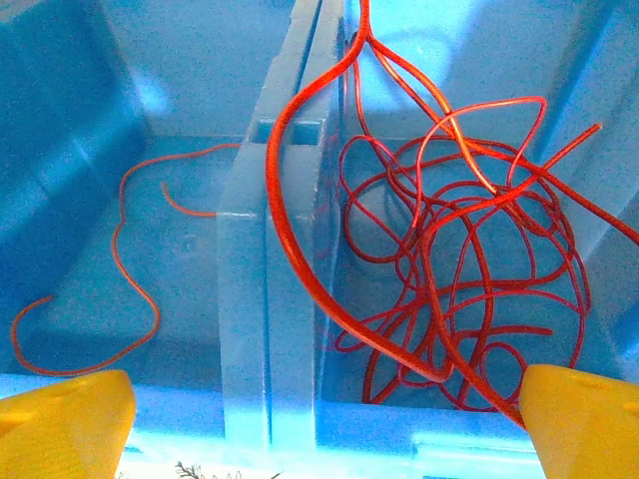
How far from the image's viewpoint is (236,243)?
89mm

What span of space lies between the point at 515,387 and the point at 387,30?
20.5 centimetres

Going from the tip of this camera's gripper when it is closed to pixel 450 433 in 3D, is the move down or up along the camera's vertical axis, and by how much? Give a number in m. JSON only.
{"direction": "down", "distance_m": 0.018}

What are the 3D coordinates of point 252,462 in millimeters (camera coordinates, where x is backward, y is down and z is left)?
(-110, 64, 20)

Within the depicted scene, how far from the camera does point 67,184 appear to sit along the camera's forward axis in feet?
0.70

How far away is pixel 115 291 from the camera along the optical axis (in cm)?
20.5

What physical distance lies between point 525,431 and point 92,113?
26.6cm

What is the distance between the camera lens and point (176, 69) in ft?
0.85

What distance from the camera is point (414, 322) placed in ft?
0.62

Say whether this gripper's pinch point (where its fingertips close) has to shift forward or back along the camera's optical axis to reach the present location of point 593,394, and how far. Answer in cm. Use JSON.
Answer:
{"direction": "back", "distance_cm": 2.1}

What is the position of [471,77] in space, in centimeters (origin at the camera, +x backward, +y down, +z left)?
(-24.6, -10.3, -9.5)

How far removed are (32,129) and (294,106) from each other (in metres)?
0.16

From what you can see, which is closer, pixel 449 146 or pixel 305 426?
pixel 305 426

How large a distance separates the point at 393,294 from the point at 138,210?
166mm

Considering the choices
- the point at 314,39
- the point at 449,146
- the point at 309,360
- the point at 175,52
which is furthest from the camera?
the point at 449,146

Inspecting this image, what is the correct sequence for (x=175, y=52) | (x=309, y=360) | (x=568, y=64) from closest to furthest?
(x=309, y=360) → (x=568, y=64) → (x=175, y=52)

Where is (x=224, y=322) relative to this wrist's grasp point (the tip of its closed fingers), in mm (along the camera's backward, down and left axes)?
(-2, -15, 25)

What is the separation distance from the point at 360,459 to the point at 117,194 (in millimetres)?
229

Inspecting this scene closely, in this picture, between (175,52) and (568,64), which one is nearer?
(568,64)

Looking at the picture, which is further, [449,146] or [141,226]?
[449,146]

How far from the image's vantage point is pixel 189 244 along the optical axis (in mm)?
226

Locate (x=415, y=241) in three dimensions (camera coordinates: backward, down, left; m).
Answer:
(-0.215, 0.002, -0.052)

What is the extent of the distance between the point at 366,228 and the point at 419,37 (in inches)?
4.70

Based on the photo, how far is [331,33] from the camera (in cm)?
15.0

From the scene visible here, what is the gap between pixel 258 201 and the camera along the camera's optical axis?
0.09 metres

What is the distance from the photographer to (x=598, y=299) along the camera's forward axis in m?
0.19

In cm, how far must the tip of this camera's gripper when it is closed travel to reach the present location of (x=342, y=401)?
8.0
